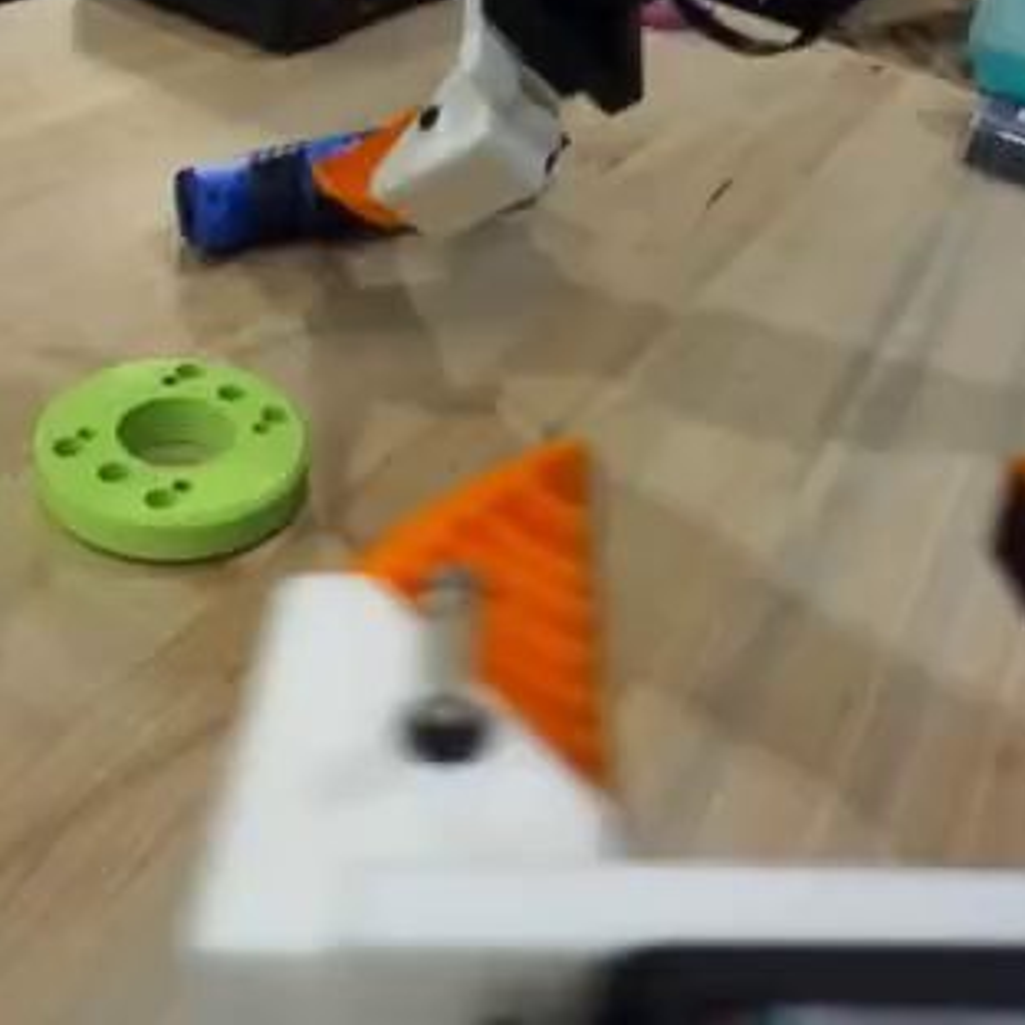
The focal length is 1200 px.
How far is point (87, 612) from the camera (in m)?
0.359
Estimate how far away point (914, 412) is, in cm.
53.3
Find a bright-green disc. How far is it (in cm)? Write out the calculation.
Pixel: (169, 445)
Edges: (34, 459), (303, 459)
Apparent size = 303 − 34 = 269 px
Actual size ≈ 8.5 cm
Distance = focal length × actual size ÷ apparent size = 1200 × 8.5 ÷ 269 = 37.9 cm
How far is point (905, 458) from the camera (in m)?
0.503
